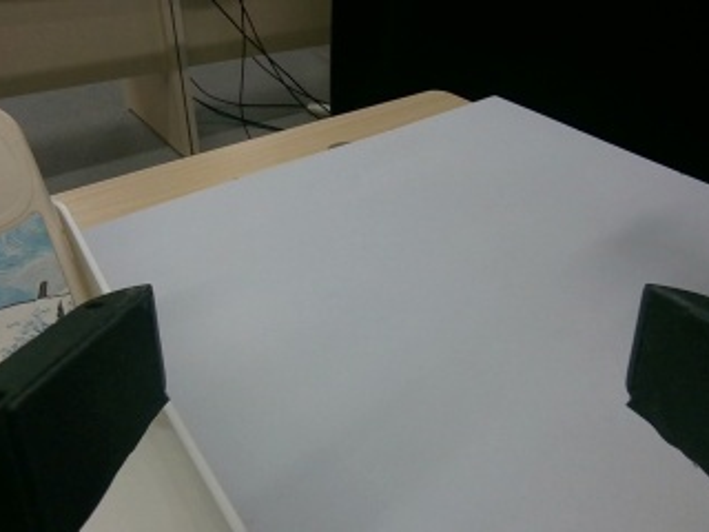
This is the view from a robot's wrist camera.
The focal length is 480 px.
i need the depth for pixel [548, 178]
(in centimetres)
About 48.4 cm.

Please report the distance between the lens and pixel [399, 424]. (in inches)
About 10.0 in.

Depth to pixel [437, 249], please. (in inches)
About 15.0 in.

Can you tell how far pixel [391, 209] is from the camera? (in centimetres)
About 41.9 cm.

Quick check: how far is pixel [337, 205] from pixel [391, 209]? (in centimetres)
About 4.7 cm.

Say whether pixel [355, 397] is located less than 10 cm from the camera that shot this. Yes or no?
No.

